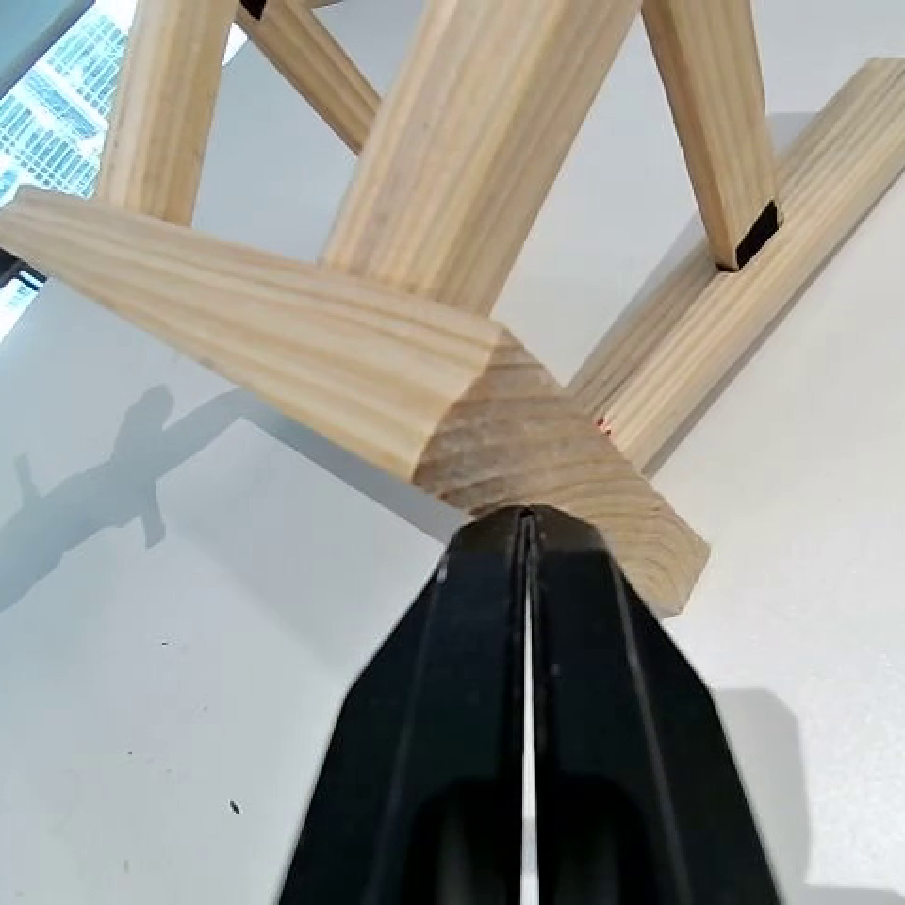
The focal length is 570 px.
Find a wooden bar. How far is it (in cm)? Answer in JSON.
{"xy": [702, 38], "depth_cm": 13.9}
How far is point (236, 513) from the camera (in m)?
0.30
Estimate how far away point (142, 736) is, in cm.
26.4
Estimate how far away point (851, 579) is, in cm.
17.1
